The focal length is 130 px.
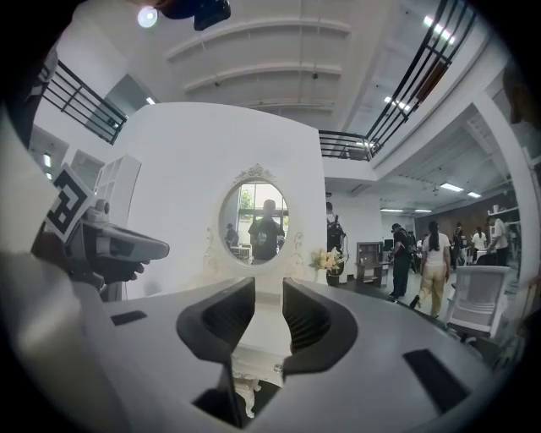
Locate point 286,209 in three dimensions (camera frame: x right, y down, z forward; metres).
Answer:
(0.105, -0.040, 0.806)

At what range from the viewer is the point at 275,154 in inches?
34.09

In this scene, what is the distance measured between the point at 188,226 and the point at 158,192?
1.522 feet

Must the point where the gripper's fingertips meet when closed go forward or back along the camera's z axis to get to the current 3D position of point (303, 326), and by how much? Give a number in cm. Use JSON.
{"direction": "back", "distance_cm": 3.5}

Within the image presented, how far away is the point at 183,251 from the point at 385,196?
199.96 inches

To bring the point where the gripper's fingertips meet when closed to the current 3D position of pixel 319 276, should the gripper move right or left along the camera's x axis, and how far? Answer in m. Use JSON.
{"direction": "right", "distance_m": 0.276}

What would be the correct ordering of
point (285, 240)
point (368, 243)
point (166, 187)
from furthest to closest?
point (368, 243) → point (166, 187) → point (285, 240)

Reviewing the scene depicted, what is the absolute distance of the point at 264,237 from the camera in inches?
31.48

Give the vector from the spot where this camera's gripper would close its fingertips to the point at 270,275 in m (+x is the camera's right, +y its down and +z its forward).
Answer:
(0.005, 0.304, 0.619)

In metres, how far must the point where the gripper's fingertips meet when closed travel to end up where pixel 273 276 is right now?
0.692

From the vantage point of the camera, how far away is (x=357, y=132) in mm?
3350

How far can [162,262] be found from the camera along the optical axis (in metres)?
0.784

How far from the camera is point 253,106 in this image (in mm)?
3773

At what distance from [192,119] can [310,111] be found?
4747mm

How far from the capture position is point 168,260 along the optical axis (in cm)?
78.5

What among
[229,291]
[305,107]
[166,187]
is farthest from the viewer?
[305,107]

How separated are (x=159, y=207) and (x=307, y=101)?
17.120ft

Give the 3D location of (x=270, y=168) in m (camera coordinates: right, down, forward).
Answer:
(0.004, -0.319, 0.840)

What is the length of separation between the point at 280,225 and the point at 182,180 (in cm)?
83.0

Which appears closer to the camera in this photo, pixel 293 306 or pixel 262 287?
pixel 293 306

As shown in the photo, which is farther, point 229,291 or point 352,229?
point 352,229

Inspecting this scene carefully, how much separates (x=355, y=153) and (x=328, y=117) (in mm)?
2519

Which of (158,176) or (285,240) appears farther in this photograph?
(158,176)

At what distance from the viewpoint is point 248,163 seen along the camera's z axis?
0.860 metres

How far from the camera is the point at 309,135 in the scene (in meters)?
0.907

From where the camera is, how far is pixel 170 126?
1032 mm

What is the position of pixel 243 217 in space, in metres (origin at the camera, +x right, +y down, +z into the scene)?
(-0.177, 0.014, 0.842)
